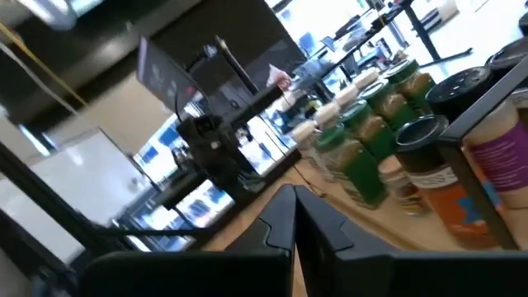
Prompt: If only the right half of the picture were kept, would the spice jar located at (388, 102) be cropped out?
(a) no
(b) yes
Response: (a)

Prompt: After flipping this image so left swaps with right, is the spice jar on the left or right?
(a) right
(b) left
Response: (b)

